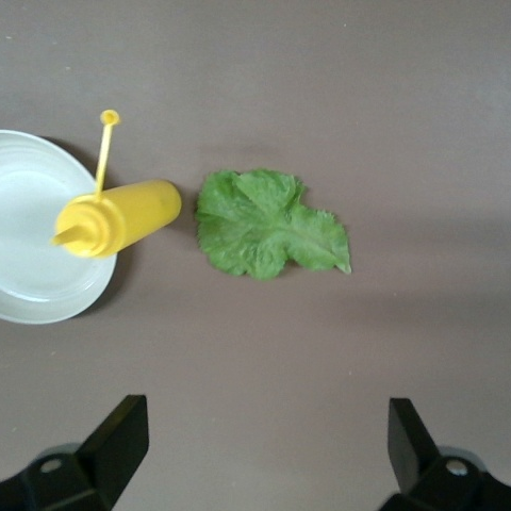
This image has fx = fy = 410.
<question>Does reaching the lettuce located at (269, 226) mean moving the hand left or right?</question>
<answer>left</answer>
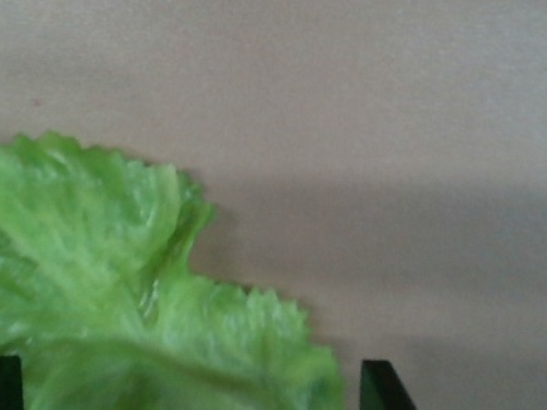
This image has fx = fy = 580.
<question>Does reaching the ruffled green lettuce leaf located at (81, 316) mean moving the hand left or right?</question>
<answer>left</answer>
